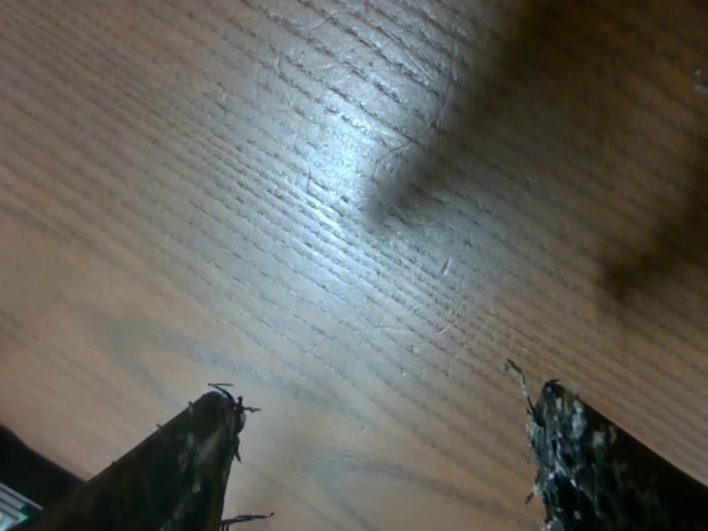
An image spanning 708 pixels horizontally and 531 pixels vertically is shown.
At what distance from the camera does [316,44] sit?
0.096 metres

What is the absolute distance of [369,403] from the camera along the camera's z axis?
0.502ft

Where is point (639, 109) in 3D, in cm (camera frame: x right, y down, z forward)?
(5.1, -2.8, 8.2)

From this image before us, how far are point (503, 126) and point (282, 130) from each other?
4.9 centimetres

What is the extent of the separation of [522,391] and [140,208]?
119 millimetres

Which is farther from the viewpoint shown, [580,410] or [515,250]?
[515,250]

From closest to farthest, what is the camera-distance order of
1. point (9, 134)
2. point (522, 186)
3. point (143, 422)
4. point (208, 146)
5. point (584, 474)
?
point (584, 474) < point (522, 186) < point (208, 146) < point (9, 134) < point (143, 422)

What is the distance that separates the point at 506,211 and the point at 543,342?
0.037m

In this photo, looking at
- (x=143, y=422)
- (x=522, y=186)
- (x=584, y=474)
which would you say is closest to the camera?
(x=584, y=474)

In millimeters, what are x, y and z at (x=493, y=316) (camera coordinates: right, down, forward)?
(35, 13, 117)

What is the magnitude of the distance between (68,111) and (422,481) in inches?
6.23

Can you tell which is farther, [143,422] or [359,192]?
[143,422]

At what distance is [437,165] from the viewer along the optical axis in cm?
10.1

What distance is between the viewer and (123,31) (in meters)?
0.110

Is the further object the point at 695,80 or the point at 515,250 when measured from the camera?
the point at 515,250

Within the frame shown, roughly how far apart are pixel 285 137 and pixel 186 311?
3.03 inches

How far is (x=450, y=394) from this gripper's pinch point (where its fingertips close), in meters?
0.050

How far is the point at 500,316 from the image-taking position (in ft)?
0.382

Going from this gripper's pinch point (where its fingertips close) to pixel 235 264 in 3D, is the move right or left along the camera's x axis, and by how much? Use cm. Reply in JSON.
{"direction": "left", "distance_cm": 3.7}

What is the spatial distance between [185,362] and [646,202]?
0.153m

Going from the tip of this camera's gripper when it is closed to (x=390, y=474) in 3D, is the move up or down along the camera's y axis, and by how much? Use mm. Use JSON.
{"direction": "down", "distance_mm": 40}

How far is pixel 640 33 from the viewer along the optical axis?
0.250 ft

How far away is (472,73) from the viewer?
89 mm

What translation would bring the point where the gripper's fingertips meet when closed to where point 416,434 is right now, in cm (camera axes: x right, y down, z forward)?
(1.7, 2.0, 5.8)

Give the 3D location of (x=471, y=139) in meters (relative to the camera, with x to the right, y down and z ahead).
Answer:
(0.024, -0.025, 0.096)

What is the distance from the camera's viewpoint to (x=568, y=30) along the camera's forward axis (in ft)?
0.261

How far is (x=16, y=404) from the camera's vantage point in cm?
25.4
